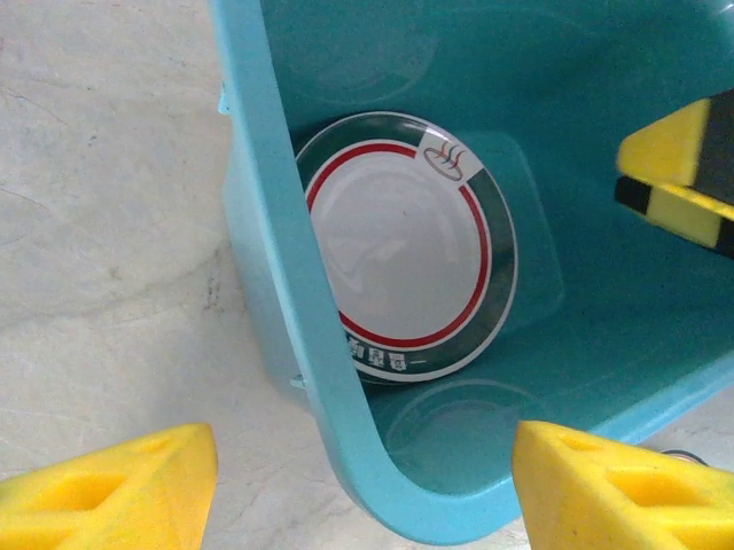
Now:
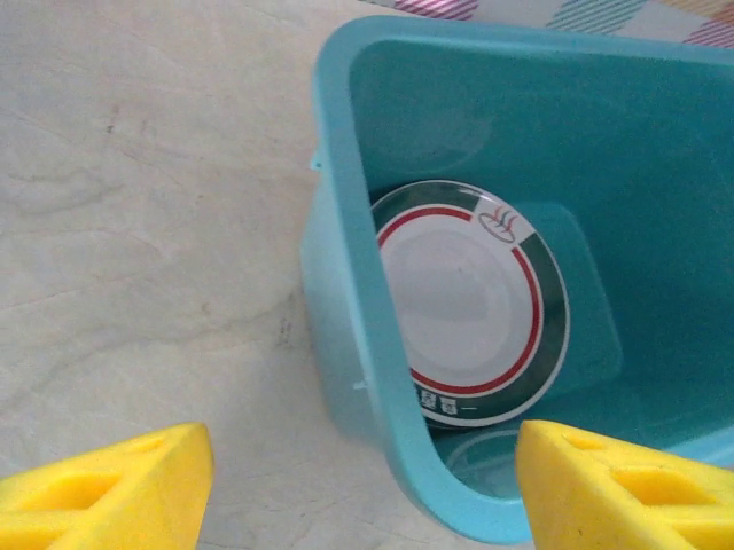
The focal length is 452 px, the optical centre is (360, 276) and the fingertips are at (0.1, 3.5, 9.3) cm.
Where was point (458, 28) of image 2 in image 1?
out of view
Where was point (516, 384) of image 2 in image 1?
[465, 331]
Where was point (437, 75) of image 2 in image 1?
out of view
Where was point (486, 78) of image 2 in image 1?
out of view
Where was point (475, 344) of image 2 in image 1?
[422, 293]
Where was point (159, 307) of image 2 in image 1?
[57, 276]
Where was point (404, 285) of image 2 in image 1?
[343, 236]
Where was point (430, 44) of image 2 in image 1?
out of view
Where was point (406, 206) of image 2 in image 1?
[342, 145]
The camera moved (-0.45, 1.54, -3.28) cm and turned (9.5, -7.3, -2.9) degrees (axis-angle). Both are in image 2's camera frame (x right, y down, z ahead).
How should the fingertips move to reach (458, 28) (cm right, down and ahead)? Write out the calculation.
Match in image 1: out of view, so can't triangulate
Depth ≈ 22.7 cm
Right of the camera ≈ 5.0 cm
Down from the camera ≈ -12.6 cm
Offset = (right, down, depth) - fingertips = (5.0, -12.6, 22.7) - (0.1, 3.5, 9.3) = (4.9, -16.1, 13.4) cm
Would closing now pinch that exact spot? no
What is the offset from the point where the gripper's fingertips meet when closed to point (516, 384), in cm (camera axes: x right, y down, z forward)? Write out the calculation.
Match in image 1: (465, 331)
Lens distortion: small
Corrected for the turn = (465, 331) rotated by (-9.5, 7.3, 2.9) degrees = (528, 421)
Shift in y = 421 - 384 = 37 px
Pixels from centre = 421 - 276 = 145 px
Depth = (focal length · move down - pixels from centre · move ahead) / shift = (452 · 1.54 - 145 · (-3.28)) / 37 = (696.08 - (-475.6)) / 37 = 1171.68 / 37 = 31.7 cm
Right of the camera = (x - centre x) · depth / focal length = (516 - 360) · 31.7 / 452 = 10.9 cm
Down from the camera = (y - centre y) · depth / focal length = (384 - 276) · 31.7 / 452 = 7.6 cm
Offset = (right, down, depth) - fingertips = (10.9, 7.6, 31.7) - (0.1, 3.5, 9.3) = (10.8, 4.1, 22.4) cm
Would closing now pinch that exact spot? no
